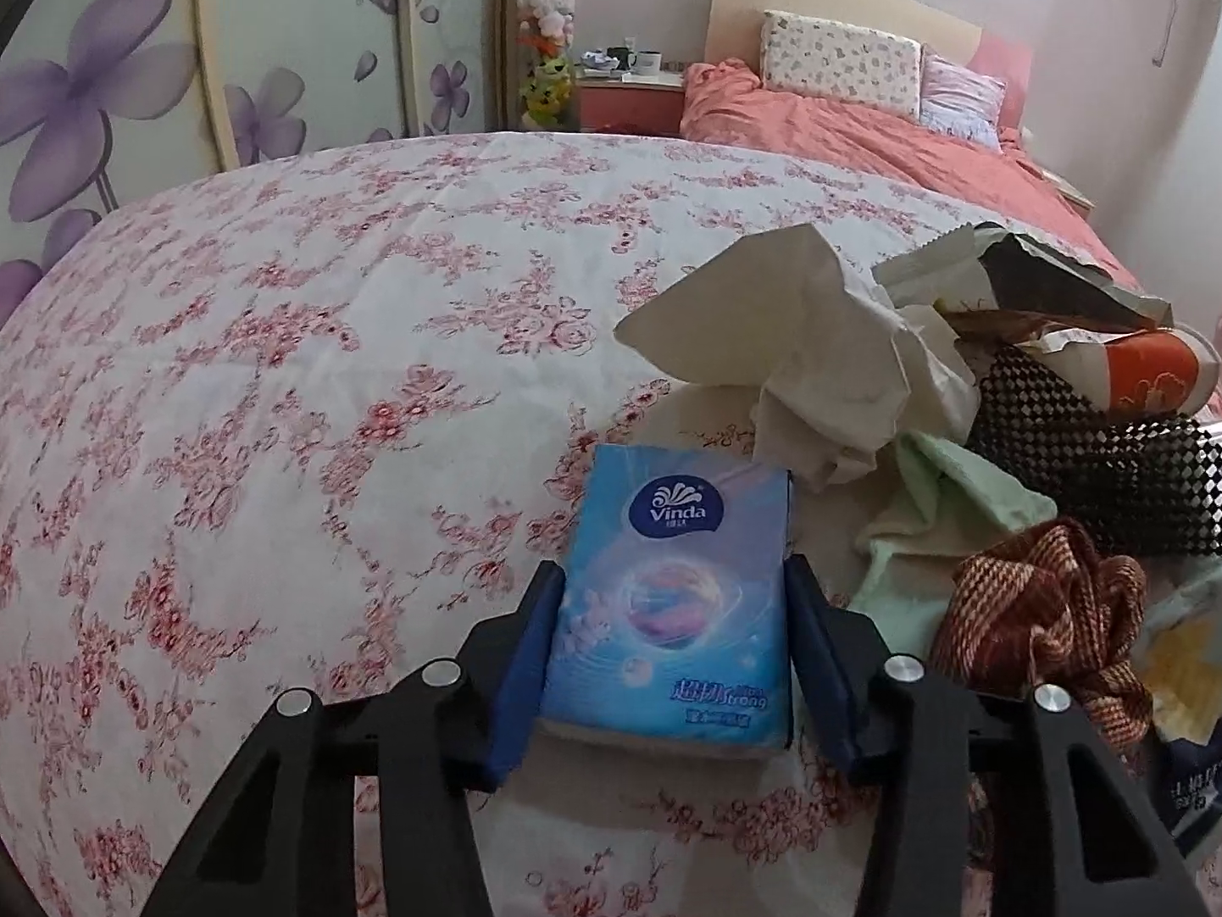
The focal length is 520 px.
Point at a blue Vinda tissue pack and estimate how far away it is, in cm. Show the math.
Position in the image: (669, 632)
Edges: (566, 587), (784, 610)
Span in pixels = sqrt((784 - 566)**2 + (610 - 587)**2) = 219 px
Actual span ~ 4.7 cm
Distance from the camera = focal length * actual span / span in pixels = 520 * 4.7 / 219 = 11.2 cm
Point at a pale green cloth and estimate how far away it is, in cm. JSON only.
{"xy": [957, 506], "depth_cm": 13.7}
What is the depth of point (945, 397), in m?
0.13
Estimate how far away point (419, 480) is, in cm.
14.1
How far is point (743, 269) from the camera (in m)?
0.12
